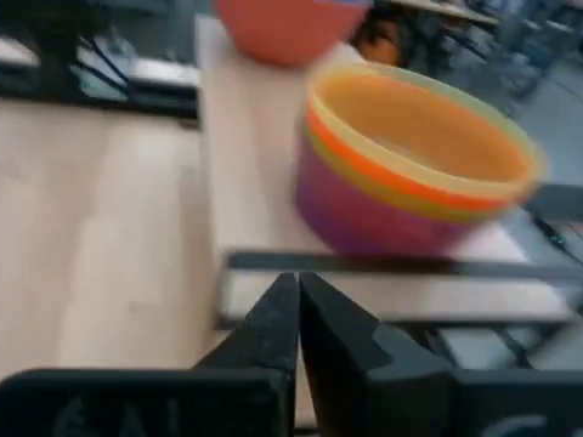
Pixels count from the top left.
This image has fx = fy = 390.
How much greater is the camera distance to the surface at (525, 126) than to the surface at (90, 350) in centimeters? Reply in plain English.
=> The gap is 306.8 cm.
depth check: the surface at (518, 95) vs the surface at (276, 310), which is farther
Reply in plain English.
=> It would be the surface at (518, 95).
Could you estimate how far the surface at (211, 79) is from the camera in centimeters? Reply in plain English.
=> 33.1 cm, roughly.
Using depth, how far is the surface at (518, 95) from the surface at (301, 176) in centimeters? Reply in plain English.
=> I'd say 416.5 cm.
What's the depth of the surface at (301, 176) in this frame in centimeters? Reply in plain English.
=> Roughly 21.1 cm.
please estimate depth for the surface at (579, 346)
(Unit: centimeters) Reply in plain English.
=> I'd say 165.0 cm.
